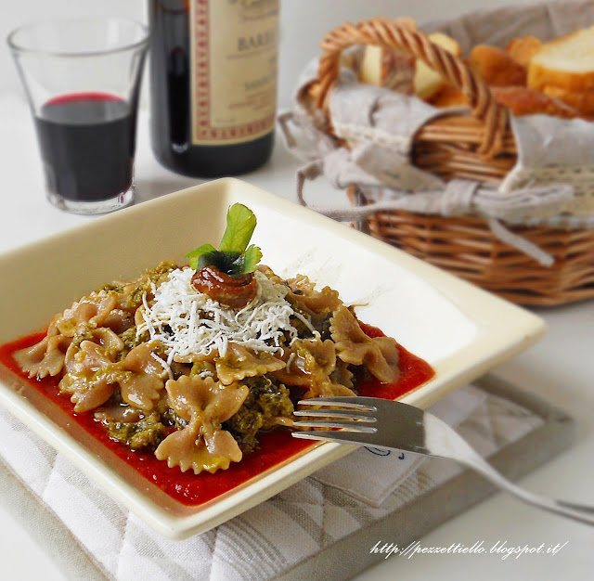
From the lens, the drinking glass seen at x=83, y=107 is about 67.2 centimeters away.
Of the red wine in glass seen at x=87, y=146 and the basket handle seen at x=419, y=51, the one nearer the lens is the basket handle.
The photo places the surface at x=332, y=65 at a depth of 63.1 centimeters.
The drinking glass seen at x=83, y=107 and the grated white cheese seen at x=214, y=318 sit about 22.4 centimeters from each other.
The camera sees the grated white cheese seen at x=214, y=318 at a depth of 49.1 centimeters.
The distance of the basket handle seen at x=419, y=51 from the red wine in glass seen at x=87, y=146 is about 19.0 centimeters.
The depth of the surface at x=380, y=481 is 49.0 centimeters.
